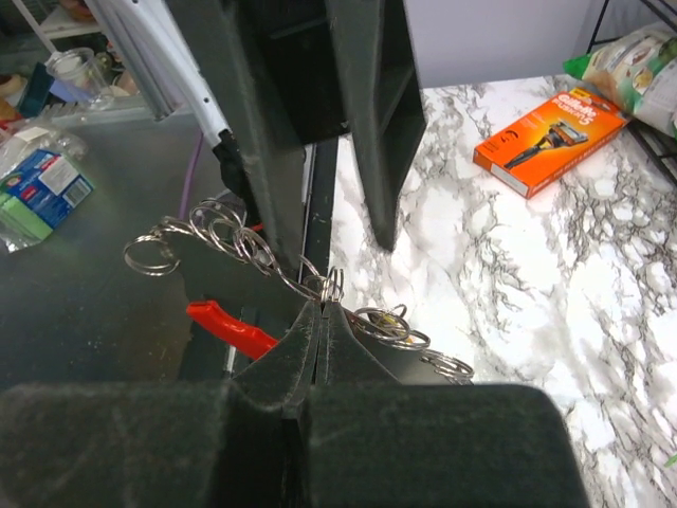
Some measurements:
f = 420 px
**Question:** Range to the surface at (x=412, y=258) in mm?
**Answer:** The camera's distance to the surface at (x=412, y=258) comes out to 509 millimeters.

**Question:** depth from camera for the surface at (x=132, y=168)
Measure in mm.
**Answer:** The depth of the surface at (x=132, y=168) is 696 millimeters.

**Question:** What's the distance from my viewpoint to the surface at (x=514, y=461) in mm?
**Answer:** The surface at (x=514, y=461) appears at a camera distance of 30 millimeters.

